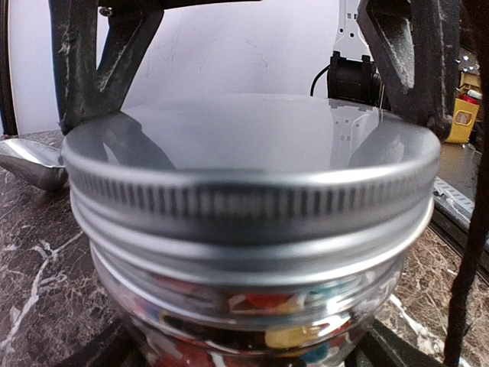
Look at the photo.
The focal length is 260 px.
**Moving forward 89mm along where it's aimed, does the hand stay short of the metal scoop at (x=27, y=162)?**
yes

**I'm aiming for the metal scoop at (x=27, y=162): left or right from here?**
left

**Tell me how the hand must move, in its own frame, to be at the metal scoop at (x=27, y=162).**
left: 211mm, up: 26mm, forward: 128mm

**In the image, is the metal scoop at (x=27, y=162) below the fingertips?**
no

